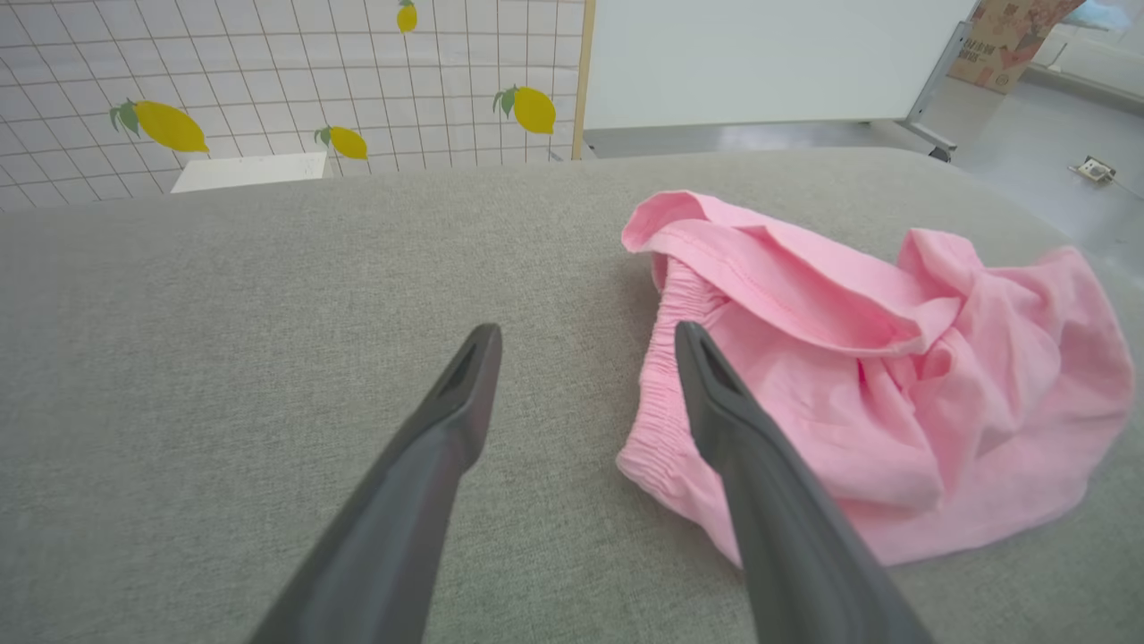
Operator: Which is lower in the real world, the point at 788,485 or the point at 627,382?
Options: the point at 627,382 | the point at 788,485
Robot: the point at 627,382
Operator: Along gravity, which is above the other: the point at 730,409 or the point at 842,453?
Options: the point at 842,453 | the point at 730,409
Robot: the point at 730,409
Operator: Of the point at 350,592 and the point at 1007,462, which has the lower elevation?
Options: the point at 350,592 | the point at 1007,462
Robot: the point at 1007,462
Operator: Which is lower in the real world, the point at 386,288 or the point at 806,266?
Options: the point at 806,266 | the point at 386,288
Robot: the point at 386,288
